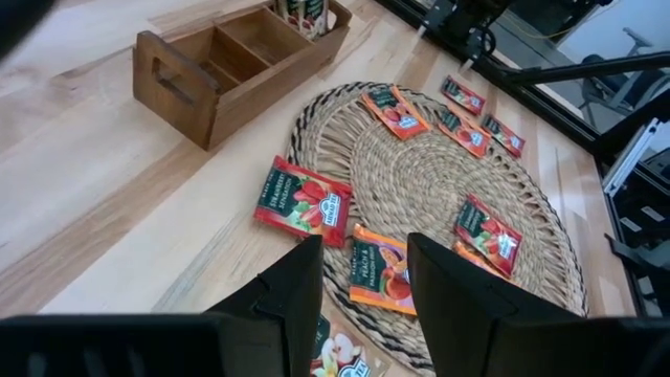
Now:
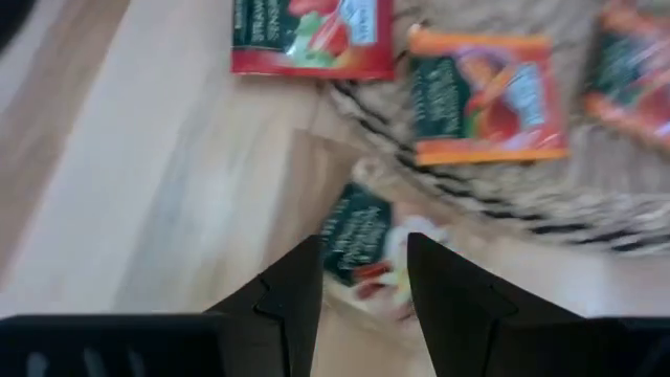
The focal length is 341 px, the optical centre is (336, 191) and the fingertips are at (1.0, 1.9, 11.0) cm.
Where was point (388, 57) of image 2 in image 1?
[342, 236]
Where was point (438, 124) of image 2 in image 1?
[363, 279]
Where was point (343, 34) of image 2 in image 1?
[319, 217]
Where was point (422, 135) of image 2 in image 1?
[353, 283]
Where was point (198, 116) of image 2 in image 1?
[222, 235]
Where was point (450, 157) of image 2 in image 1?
[368, 301]
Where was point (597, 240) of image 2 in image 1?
out of view
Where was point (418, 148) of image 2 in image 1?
[349, 290]
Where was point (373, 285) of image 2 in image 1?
[310, 374]
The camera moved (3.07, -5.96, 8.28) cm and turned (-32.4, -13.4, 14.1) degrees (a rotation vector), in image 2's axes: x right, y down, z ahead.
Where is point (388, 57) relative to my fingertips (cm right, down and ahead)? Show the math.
In image 1: (342, 236)
Lens distortion: small
Corrected for the turn = (342, 236) rotated by (32.4, 13.4, -14.1) degrees = (416, 17)
Shift in y = 17 − 57 = -40 px
Pixels from centre = 17 − 191 = -174 px
Depth = (focal length × move down − pixels from centre × move ahead) ÷ shift = (341 × (-5.96) − (-174) × 8.28) ÷ (-40) = (-2032.36 − (-1440.72)) ÷ (-40) = -591.64 ÷ (-40) = 14.8 cm
Right of the camera = (x − centre x) × depth ÷ focal length = (388 − 336) × 14.8 ÷ 341 = 2.3 cm
Down from the camera = (y − centre y) × depth ÷ focal length = (57 − 191) × 14.8 ÷ 341 = -5.8 cm
From the fingertips = (right, down, depth) − fingertips = (2.3, -5.8, 14.8) − (1.0, 1.9, 11.0) = (1.3, -7.7, 3.8) cm
Between the fingers? no
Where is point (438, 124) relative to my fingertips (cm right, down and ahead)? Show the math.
In image 1: (363, 279)
Lens distortion: small
Corrected for the turn = (363, 279) rotated by (32.4, 13.4, -14.1) degrees = (447, 60)
Shift in y = 60 − 124 = -64 px
Pixels from centre = 60 − 191 = -131 px
Depth = (focal length × move down − pixels from centre × move ahead) ÷ shift = (341 × (-5.96) − (-131) × 8.28) ÷ (-64) = (-2032.36 − (-1084.68)) ÷ (-64) = -947.68 ÷ (-64) = 14.8 cm
Right of the camera = (x − centre x) × depth ÷ focal length = (438 − 336) × 14.8 ÷ 341 = 4.4 cm
Down from the camera = (y − centre y) × depth ÷ focal length = (124 − 191) × 14.8 ÷ 341 = -2.9 cm
From the fingertips = (right, down, depth) − fingertips = (4.4, -2.9, 14.8) − (1.0, 1.9, 11.0) = (3.4, -4.8, 3.8) cm
Between the fingers? no
